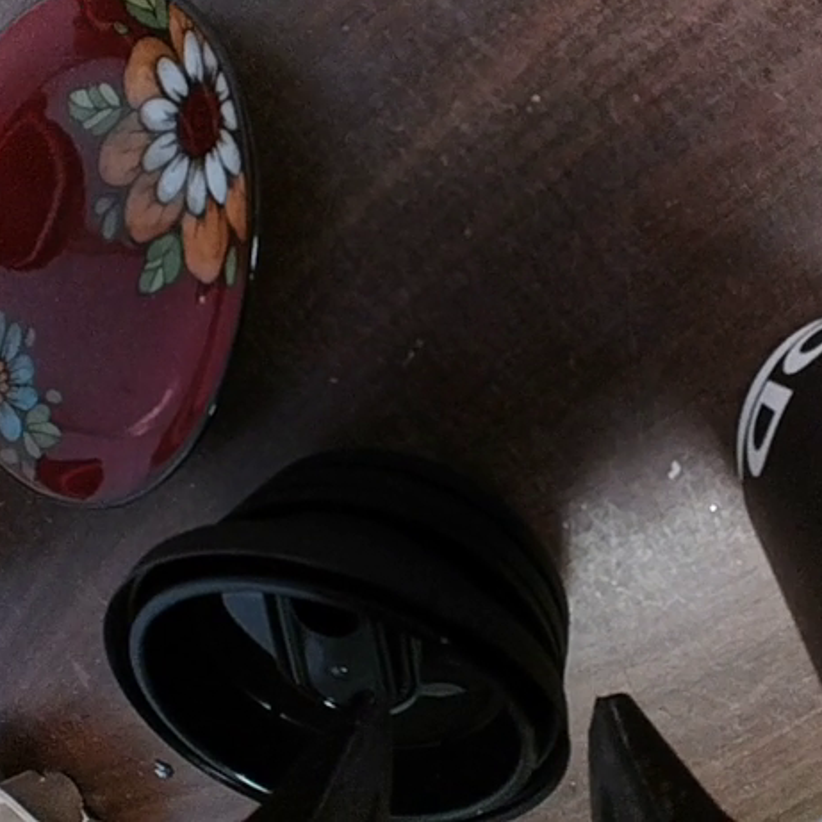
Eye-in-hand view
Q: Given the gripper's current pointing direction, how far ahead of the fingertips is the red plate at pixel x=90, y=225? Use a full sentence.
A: The red plate at pixel x=90, y=225 lies ahead of the gripper tips, along the gripper axis, by 9 cm.
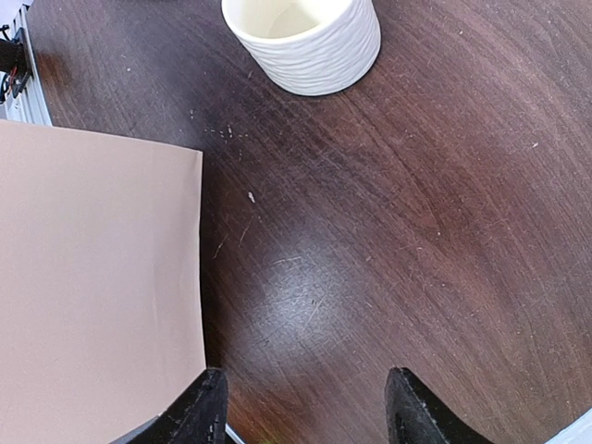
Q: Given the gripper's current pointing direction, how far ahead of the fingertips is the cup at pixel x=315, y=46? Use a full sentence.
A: The cup at pixel x=315, y=46 lies ahead of the gripper tips, along the gripper axis, by 13 cm.
